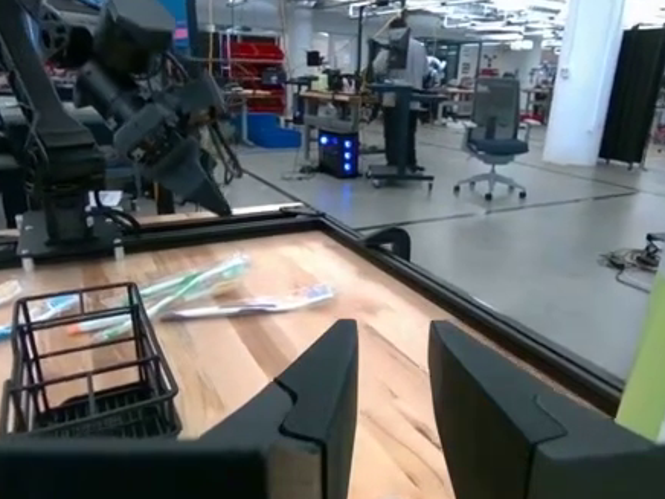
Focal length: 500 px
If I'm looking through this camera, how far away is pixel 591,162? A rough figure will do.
It's 6.01 m away.
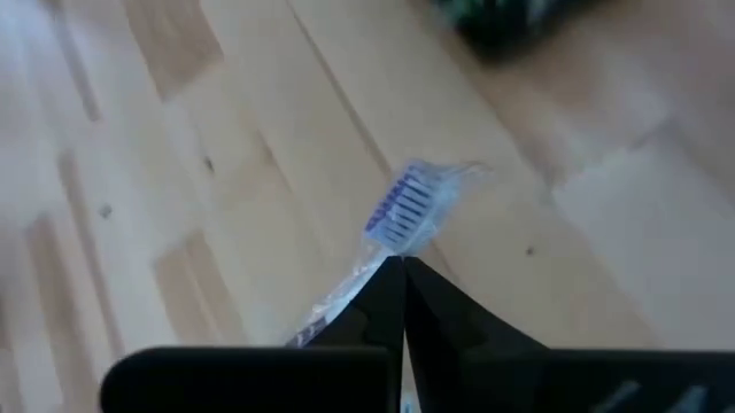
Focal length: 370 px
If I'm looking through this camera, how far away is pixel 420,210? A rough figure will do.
It's 0.14 m away.
